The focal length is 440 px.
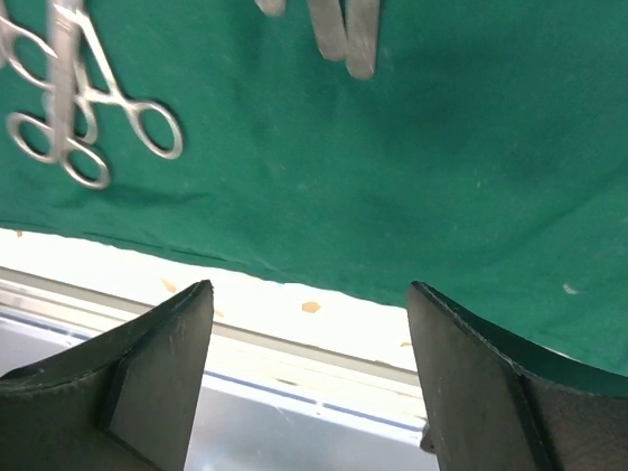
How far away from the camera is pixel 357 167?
187mm

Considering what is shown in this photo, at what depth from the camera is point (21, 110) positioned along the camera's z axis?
0.709 feet

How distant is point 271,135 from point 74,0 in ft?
0.295

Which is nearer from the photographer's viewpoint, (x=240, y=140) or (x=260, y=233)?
(x=240, y=140)

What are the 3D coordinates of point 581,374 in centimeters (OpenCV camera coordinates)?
(4.3, 2.2, 7.0)

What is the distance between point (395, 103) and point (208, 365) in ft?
0.949

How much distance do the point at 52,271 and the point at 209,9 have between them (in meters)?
0.265

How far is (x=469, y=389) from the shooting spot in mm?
90

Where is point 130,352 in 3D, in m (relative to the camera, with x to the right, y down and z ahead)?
(-0.036, 0.023, 0.085)

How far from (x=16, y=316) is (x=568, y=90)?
472 mm

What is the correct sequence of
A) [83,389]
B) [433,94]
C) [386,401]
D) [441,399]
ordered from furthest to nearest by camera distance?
[386,401], [433,94], [441,399], [83,389]

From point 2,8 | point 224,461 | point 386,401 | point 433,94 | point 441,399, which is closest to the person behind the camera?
point 441,399

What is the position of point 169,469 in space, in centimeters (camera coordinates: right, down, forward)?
(-3.4, 5.6, 10.4)

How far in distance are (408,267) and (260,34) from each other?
126 millimetres

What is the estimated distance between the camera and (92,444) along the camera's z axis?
0.068 metres

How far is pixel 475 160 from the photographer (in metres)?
0.170

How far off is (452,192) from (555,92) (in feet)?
0.176

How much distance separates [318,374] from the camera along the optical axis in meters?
0.334

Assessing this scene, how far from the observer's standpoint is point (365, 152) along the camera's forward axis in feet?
0.595

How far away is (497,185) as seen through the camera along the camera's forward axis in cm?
17.5

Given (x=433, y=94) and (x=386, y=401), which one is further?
(x=386, y=401)

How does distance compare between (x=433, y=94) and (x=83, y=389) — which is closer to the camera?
(x=83, y=389)

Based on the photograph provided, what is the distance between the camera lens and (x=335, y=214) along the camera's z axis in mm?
208
